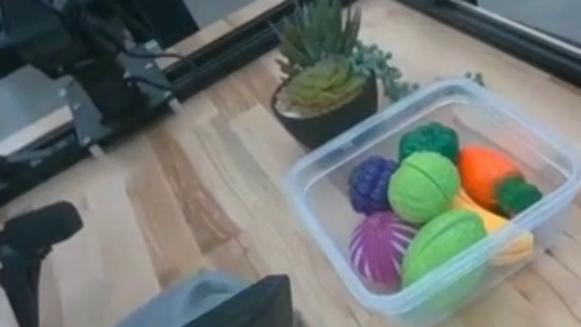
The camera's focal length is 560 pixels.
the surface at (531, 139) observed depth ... 370 mm
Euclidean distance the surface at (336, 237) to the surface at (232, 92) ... 318 mm
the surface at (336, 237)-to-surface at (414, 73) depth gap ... 132 mm
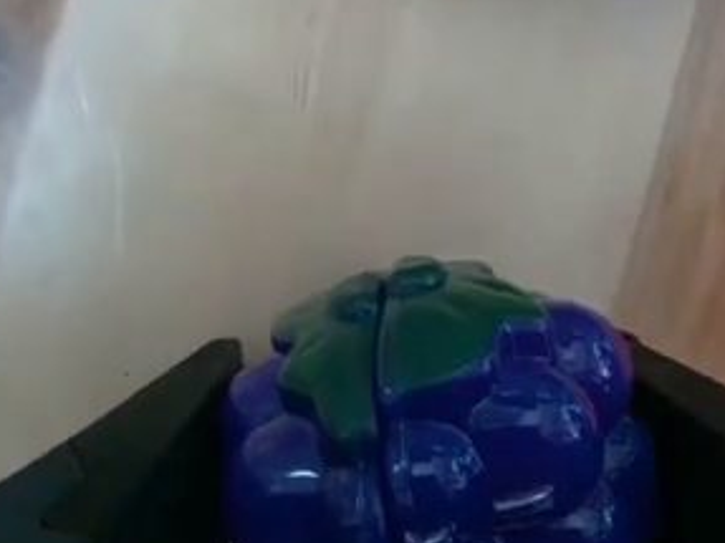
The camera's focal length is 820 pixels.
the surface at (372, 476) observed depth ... 73 mm
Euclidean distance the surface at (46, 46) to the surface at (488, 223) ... 65 mm
